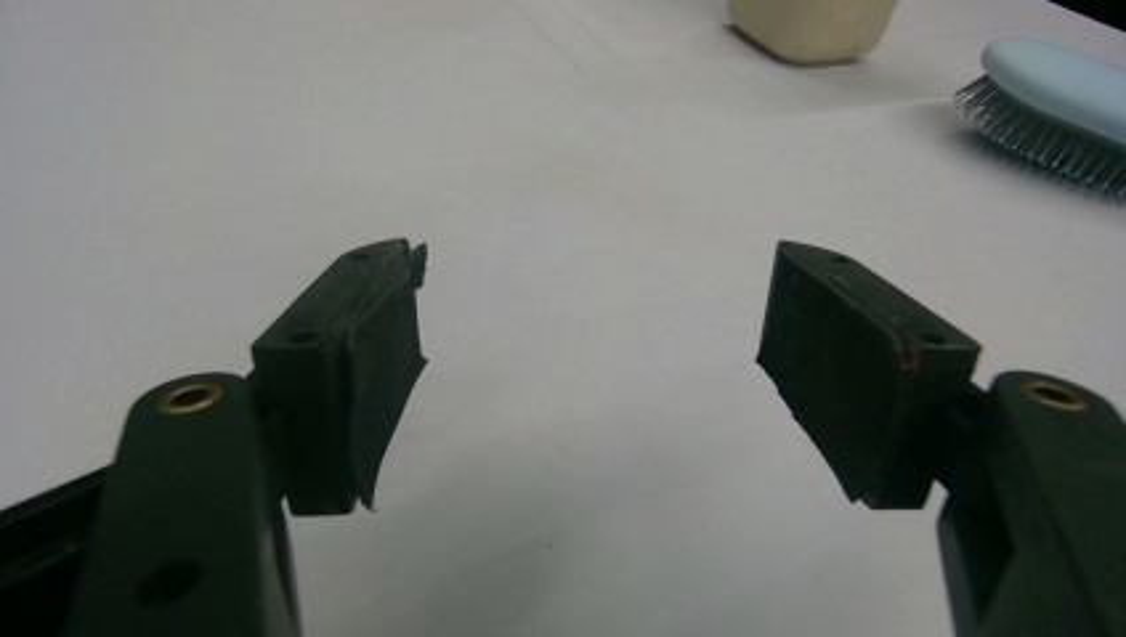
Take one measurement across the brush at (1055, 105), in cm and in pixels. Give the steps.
Physical size ≈ 5.5 cm
Endpoints: (1033, 160), (1077, 54)
Apparent size = sqrt((1077 - 1033)^2 + (160 - 54)^2) = 115 px
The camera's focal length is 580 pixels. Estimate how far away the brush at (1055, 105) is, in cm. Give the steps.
Depth = focal length * physical size / apparent size = 580 * 5.5 / 115 = 27.7 cm
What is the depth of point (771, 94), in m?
0.315
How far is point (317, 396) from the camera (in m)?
0.073
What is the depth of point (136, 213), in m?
0.184
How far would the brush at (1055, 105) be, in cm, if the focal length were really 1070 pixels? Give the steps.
Depth = focal length * physical size / apparent size = 1070 * 5.5 / 115 = 51.2 cm
